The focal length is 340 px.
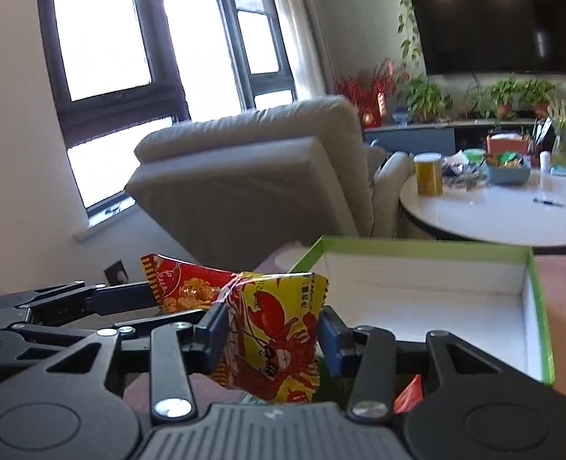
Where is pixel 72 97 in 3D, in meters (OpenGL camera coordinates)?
(-0.799, 0.509, -1.027)

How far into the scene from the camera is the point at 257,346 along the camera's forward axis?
0.445 feet

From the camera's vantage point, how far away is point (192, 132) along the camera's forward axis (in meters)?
0.753

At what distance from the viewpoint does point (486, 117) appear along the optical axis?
6.525 feet

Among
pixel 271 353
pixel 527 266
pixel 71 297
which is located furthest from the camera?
pixel 527 266

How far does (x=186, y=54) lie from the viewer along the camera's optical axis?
61.41 inches

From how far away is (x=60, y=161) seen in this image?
907 millimetres

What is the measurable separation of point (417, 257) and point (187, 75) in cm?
160.0

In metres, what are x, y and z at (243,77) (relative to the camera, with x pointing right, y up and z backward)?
(-0.236, 0.931, -1.895)

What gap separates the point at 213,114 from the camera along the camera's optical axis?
1.774m

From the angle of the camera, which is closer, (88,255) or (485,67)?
(88,255)

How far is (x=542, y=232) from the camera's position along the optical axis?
24.05 inches

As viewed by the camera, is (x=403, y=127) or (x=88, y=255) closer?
(x=88, y=255)

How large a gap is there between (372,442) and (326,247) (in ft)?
1.336

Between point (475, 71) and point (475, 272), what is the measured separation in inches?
92.14

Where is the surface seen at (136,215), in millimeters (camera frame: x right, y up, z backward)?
(-560, 58, -1198)

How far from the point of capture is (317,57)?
7.425ft

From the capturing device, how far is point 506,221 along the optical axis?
27.57 inches

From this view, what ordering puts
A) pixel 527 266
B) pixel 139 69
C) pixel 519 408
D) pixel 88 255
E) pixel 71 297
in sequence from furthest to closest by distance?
1. pixel 139 69
2. pixel 88 255
3. pixel 527 266
4. pixel 71 297
5. pixel 519 408

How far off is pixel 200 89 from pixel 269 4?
42.44 inches

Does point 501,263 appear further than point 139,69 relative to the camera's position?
No

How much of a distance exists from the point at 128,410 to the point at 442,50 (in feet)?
8.775

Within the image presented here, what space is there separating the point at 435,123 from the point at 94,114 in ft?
6.916
